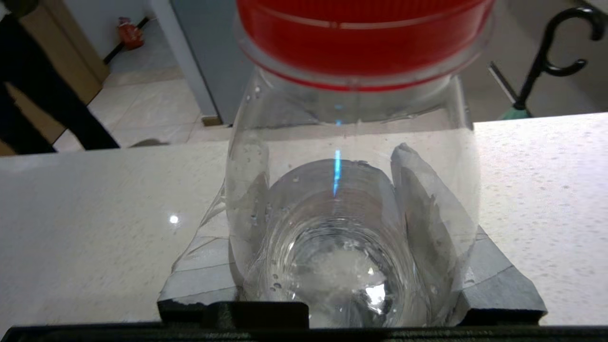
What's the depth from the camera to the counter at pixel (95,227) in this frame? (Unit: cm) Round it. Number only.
40
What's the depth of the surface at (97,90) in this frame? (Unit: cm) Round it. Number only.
267
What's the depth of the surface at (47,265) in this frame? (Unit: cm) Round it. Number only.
37
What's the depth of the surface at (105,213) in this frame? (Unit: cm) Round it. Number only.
41
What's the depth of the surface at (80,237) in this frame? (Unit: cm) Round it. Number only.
39
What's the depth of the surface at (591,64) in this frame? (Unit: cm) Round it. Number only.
71
